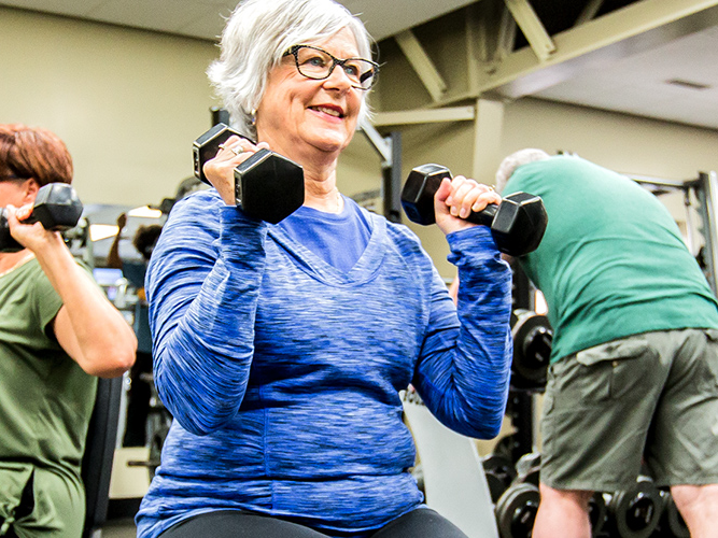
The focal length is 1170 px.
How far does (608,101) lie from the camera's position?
23.8 ft

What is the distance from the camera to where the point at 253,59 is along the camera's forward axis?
116 cm

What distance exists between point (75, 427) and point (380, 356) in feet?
2.01

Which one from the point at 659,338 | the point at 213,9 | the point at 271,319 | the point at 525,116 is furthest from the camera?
the point at 525,116

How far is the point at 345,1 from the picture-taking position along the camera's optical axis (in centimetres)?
578

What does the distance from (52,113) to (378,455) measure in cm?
478

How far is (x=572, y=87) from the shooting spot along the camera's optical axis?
270 inches

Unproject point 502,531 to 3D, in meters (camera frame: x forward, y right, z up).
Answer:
(2.99, 0.36, -0.66)

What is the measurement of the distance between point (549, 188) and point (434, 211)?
1.01 meters

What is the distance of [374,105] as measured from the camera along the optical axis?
6.89m

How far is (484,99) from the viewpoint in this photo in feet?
21.0

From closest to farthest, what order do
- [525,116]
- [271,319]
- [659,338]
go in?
[271,319] < [659,338] < [525,116]

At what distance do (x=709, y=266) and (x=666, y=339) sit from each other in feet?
9.34

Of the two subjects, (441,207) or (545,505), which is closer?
(441,207)

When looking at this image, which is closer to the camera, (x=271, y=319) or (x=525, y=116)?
(x=271, y=319)

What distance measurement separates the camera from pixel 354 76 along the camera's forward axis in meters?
1.16

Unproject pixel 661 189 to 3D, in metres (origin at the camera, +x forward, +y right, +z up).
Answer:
(4.68, 1.17, 0.31)

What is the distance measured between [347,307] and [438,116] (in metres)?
5.35

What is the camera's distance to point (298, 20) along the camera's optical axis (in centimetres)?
114

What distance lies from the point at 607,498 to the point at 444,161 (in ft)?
11.9

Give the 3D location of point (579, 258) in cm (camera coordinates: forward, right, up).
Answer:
(213, 39, 2)

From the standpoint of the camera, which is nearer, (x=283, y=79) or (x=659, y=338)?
(x=283, y=79)

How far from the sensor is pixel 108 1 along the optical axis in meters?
5.40
